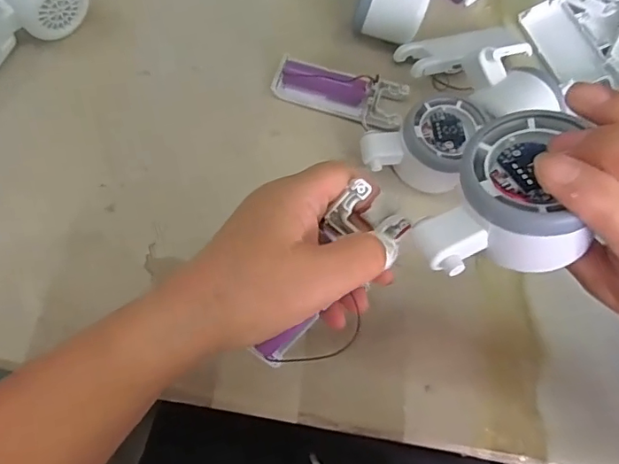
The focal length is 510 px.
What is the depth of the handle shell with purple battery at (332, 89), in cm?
40.9
